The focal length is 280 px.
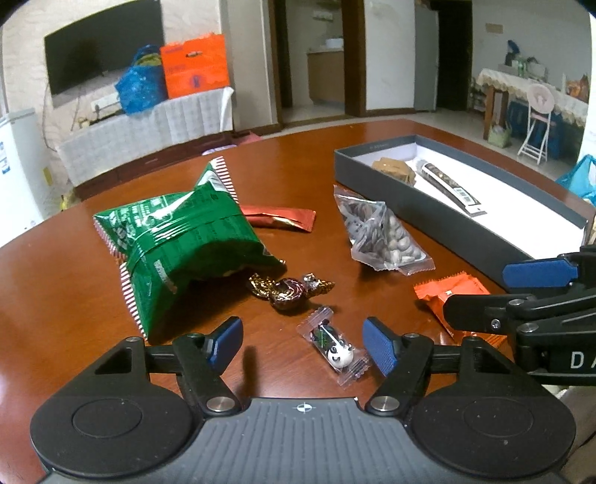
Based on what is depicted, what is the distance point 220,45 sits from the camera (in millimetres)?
1380

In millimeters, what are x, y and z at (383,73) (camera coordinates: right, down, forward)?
(905, -2060, 2569)

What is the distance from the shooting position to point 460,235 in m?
0.223

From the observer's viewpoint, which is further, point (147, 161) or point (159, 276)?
point (147, 161)

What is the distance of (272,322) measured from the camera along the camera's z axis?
0.642ft

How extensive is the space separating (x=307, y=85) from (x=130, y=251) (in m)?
4.160

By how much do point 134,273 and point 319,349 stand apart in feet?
0.471

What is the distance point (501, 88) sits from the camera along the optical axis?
180.5cm

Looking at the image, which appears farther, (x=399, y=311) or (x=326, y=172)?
(x=326, y=172)

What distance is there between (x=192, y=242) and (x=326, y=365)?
0.393 ft

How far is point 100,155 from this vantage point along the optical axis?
1.422 metres

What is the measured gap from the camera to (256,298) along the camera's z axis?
0.215 metres

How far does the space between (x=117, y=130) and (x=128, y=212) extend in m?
1.800

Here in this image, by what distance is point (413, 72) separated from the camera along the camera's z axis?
2.731 metres

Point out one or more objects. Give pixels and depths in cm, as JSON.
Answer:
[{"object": "green bag", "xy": [186, 238], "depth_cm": 18.0}, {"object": "panda candy", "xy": [333, 344], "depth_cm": 16.3}, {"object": "brown table", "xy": [67, 283], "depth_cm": 23.0}, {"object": "red sachet", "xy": [283, 218], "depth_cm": 29.2}, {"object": "foil candy", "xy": [289, 292], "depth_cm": 19.7}]

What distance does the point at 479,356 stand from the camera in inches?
3.04

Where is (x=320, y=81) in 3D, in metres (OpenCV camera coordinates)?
(0.236, -2.378, 3.285)
